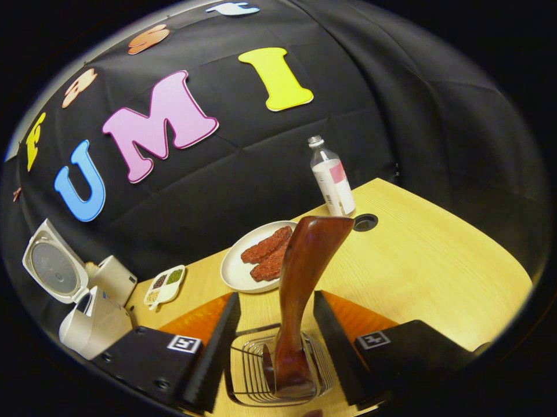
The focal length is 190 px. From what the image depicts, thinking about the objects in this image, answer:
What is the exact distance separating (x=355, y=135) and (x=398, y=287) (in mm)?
588

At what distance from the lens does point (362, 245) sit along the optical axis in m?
0.300

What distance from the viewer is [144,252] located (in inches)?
22.04

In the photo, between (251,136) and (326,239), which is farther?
(251,136)

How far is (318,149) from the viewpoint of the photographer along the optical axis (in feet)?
1.100

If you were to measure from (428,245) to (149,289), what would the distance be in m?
0.709

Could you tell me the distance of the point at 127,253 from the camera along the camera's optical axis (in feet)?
1.782

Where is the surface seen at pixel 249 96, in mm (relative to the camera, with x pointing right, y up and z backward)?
(-85, 392, -470)

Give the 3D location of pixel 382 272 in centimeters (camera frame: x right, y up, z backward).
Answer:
(15.5, -10.6, -23.0)

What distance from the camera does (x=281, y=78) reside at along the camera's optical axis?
18.30 inches

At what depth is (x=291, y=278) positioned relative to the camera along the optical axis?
0.309 feet

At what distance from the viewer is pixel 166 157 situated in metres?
0.477

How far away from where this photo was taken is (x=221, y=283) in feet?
1.204

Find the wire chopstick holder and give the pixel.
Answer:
(249,376)

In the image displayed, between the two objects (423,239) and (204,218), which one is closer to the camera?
(423,239)

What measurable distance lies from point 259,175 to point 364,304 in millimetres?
484

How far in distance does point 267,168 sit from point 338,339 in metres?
0.543

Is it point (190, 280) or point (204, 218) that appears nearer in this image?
point (190, 280)
